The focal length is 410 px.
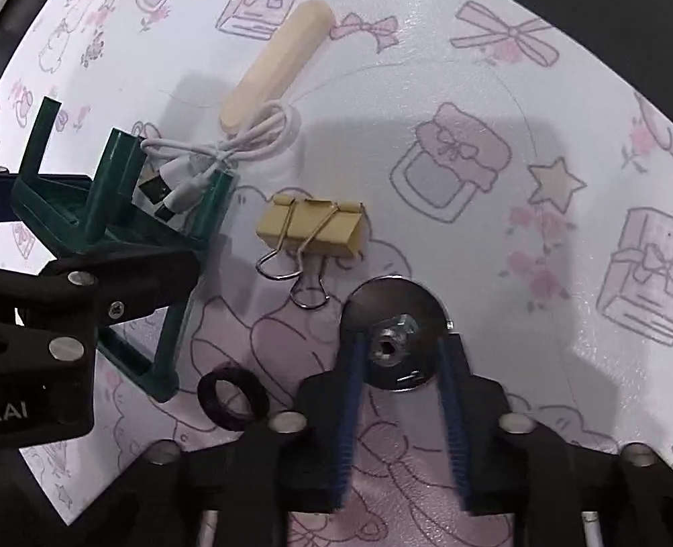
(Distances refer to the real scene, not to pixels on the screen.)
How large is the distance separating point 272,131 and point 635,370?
0.154 m

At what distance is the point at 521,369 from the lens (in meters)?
0.120

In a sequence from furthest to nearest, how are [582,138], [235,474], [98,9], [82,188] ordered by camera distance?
[98,9], [82,188], [582,138], [235,474]

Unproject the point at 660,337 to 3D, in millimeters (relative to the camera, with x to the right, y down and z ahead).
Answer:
(105, 24, 104)

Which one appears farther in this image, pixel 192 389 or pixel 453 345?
pixel 192 389

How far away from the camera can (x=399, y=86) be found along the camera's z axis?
13.2 cm

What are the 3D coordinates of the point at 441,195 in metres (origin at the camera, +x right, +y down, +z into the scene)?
(0.034, -0.025, 0.128)

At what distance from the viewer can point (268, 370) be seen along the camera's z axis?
14.8 cm

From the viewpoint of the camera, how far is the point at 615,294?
11.0cm

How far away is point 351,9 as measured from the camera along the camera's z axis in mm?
138

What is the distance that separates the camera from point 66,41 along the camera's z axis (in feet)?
0.666

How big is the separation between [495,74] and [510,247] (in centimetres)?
6.0

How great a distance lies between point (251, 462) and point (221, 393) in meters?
0.087

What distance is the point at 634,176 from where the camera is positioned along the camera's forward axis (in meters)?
0.107

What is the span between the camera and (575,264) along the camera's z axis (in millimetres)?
114

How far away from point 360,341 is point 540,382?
0.060m

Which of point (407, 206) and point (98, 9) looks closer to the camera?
point (407, 206)

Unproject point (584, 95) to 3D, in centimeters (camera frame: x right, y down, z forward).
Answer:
(8.2, -5.9, 11.1)

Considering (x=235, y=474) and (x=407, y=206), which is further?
(x=407, y=206)

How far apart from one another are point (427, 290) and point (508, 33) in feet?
0.315

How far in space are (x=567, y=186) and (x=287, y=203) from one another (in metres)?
0.093

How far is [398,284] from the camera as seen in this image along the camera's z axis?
0.132 metres

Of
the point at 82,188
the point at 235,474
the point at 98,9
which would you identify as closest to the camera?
the point at 235,474
